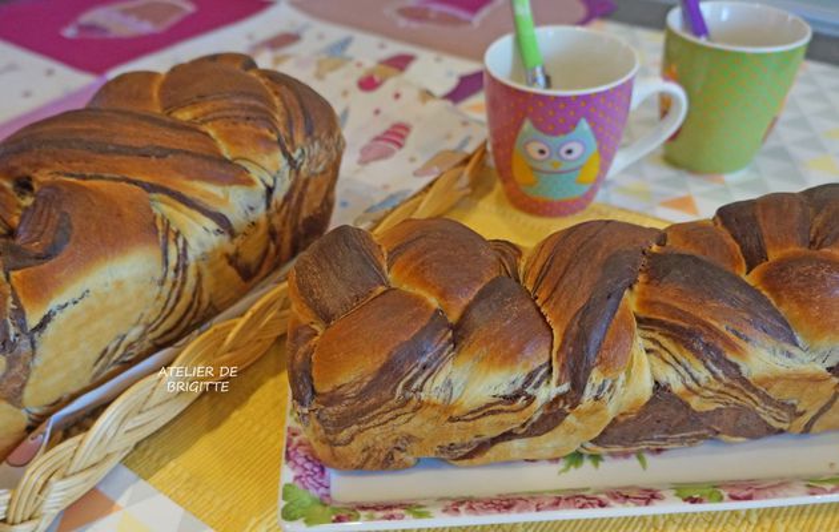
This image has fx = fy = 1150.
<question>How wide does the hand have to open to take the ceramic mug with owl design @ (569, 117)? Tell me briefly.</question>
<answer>Looks like 3.8 inches.</answer>
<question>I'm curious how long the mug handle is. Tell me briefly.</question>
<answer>Maybe 2.5 inches.</answer>
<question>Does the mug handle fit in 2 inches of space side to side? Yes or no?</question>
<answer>yes</answer>
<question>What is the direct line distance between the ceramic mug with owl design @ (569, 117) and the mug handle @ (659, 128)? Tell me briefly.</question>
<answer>Close to 3.1 inches.</answer>
